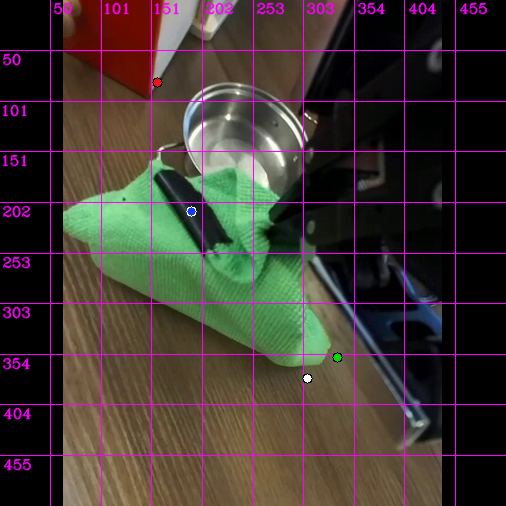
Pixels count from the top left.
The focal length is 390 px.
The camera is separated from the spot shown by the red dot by 305 mm.
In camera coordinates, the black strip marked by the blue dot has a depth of 169 mm.
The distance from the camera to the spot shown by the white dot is 274 mm.
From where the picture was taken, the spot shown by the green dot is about 289 mm away.
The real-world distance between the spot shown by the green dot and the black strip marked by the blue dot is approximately 180 mm.
